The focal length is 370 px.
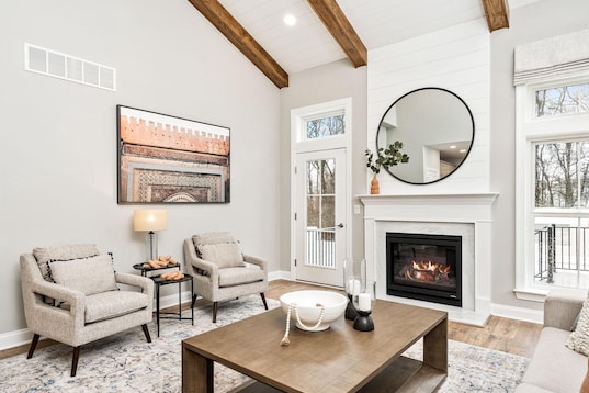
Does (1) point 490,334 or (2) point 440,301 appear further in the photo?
(2) point 440,301

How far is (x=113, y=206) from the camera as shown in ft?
12.0

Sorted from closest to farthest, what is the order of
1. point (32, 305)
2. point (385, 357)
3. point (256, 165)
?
point (385, 357) < point (32, 305) < point (256, 165)

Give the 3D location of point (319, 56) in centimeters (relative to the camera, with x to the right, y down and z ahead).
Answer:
(33, -186, 503)

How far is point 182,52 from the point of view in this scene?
4.32m

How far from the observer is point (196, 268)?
3.92m

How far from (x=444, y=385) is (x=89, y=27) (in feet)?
13.6

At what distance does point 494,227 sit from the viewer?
152 inches

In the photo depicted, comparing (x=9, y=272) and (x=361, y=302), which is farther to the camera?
(x=9, y=272)

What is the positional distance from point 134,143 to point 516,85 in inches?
151

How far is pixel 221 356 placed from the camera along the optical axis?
1713 millimetres

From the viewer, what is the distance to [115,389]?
2.27 metres

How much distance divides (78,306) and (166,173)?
1.86m

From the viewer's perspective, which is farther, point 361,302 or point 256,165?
point 256,165

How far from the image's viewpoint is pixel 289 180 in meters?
5.45

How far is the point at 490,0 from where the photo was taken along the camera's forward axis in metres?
3.55

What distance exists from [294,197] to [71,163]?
114 inches

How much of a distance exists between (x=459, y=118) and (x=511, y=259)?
1.56 metres

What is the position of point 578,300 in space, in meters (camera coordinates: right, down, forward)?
(1.61, 0.59, 2.12)

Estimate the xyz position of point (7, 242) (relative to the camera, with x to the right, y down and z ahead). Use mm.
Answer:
(-2310, 367, 2955)

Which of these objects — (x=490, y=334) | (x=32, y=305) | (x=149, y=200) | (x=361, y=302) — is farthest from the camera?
(x=149, y=200)

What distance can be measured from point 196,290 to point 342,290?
187 cm

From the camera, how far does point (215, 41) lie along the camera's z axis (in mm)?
4727
